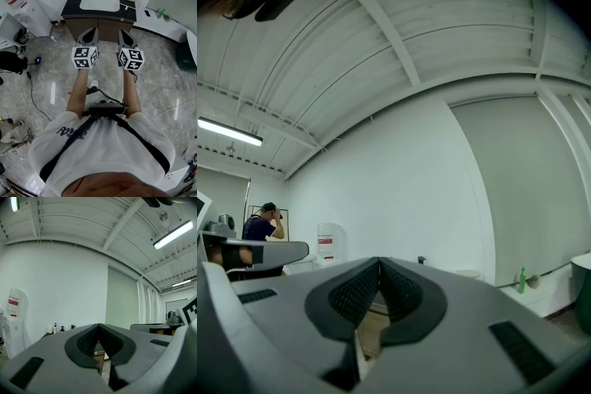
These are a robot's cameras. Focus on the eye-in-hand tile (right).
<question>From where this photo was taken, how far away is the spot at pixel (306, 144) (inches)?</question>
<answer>Maybe 63.7 inches.</answer>
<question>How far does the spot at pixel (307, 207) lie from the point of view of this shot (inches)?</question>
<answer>The depth is 71.9 inches.</answer>
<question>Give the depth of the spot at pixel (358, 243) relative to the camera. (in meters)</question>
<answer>About 1.221 meters.</answer>
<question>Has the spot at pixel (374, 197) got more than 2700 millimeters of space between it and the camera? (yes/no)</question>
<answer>no</answer>
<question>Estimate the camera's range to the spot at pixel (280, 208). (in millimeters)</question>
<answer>2272 millimeters from the camera.</answer>
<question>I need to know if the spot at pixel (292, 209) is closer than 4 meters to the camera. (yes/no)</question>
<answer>yes</answer>
